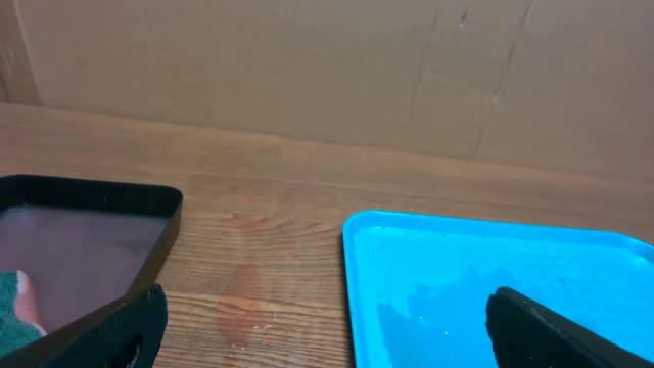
What is the depth value of the tray @ x=491, y=276?
A: 1.547 meters
B: 0.745 meters
C: 0.359 meters
Answer: C
Compute the lateral displacement of the tray @ x=491, y=276 from the center of the fingertips.
A: 0.178 meters to the right
B: 0.178 meters to the left
Answer: A
